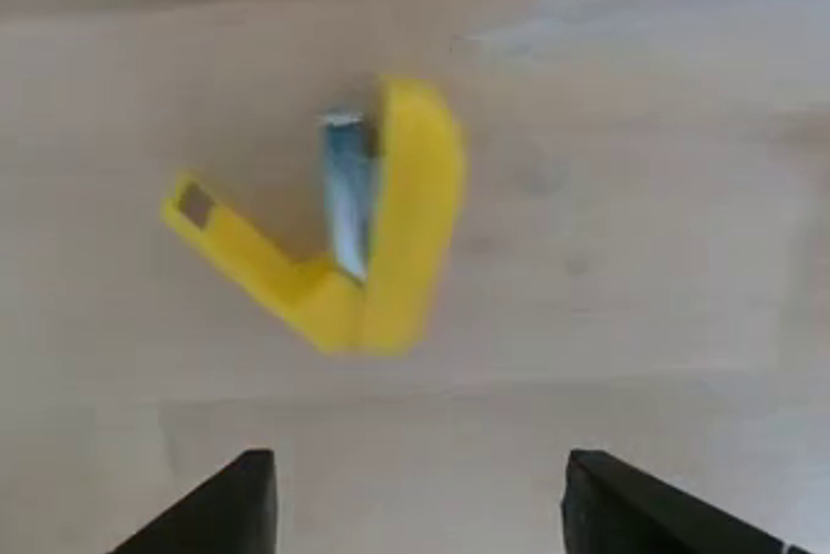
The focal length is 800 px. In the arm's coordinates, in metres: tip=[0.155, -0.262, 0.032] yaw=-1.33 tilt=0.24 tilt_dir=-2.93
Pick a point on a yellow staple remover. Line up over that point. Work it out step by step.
Yellow staple remover: at (339, 221)
Going straight down, the gripper lands at: (400, 331)
Gap right in the image ≈ -0.011 m
Gap up in the image ≈ 0.024 m
Image right, in the arm's axes = (cos(yaw), sin(yaw)) = (cos(-1.33), sin(-1.33)) = (0.238, -0.971)
Image up, in the arm's axes = (-sin(yaw), cos(yaw)) = (0.971, 0.238)
Move = gap right × image right + gap up × image up = -0.011 × (0.238, -0.971) + 0.024 × (0.971, 0.238) = (0.021, 0.016) m
Goal = tip + move = (0.155, -0.262) + (0.021, 0.016) = (0.176, -0.246) m
Length of the move = √(0.021² + 0.016²) = 0.026 m
Lined up before moving (within 0.02 m)? 0.026 ≥ 0.02, so no
